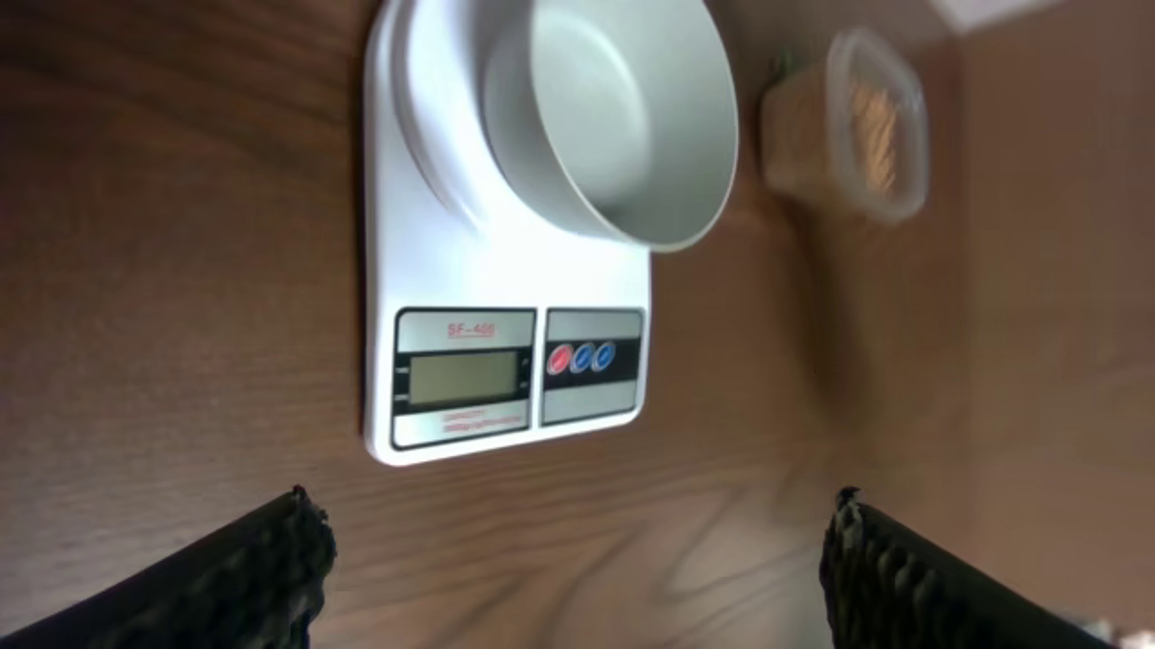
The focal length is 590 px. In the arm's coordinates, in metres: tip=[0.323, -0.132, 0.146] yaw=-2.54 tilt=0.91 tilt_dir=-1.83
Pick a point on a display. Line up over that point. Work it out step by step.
Display: at (455, 377)
Where the gripper would land: (269, 442)
Error right in the picture ≈ 0.063 m
Error up in the picture ≈ 0.023 m
Picture right, in the arm's axes = (cos(yaw), sin(yaw)) = (cos(-2.54), sin(-2.54)) = (-0.824, -0.566)
Picture up, in the arm's axes = (-sin(yaw), cos(yaw)) = (0.566, -0.824)
Move = error right · picture right + error up · picture up = 0.063 · (-0.824, -0.566) + 0.023 · (0.566, -0.824) = (-0.039, -0.055) m
Goal = tip + move = (0.323, -0.132) + (-0.039, -0.055) = (0.284, -0.187) m
Distance to move = √((-0.039)² + (-0.055)²) = 0.067 m
Lined up to begin with (within 0.02 m)? 0.067 ≥ 0.02, so no
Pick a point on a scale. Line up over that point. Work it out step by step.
Scale: at (508, 303)
Where the gripper would land: (269, 442)
Error right in the picture ≈ 0.085 m
Error up in the picture ≈ 0.055 m
Picture right, in the arm's axes = (cos(yaw), sin(yaw)) = (cos(-2.54), sin(-2.54)) = (-0.824, -0.566)
Picture up, in the arm's axes = (-sin(yaw), cos(yaw)) = (0.566, -0.824)
Move = error right · picture right + error up · picture up = 0.085 · (-0.824, -0.566) + 0.055 · (0.566, -0.824) = (-0.039, -0.093) m
Goal = tip + move = (0.323, -0.132) + (-0.039, -0.093) = (0.284, -0.225) m
Distance to move = √((-0.039)² + (-0.093)²) = 0.101 m
Lined up to begin with (within 0.02 m)? 0.101 ≥ 0.02, so no
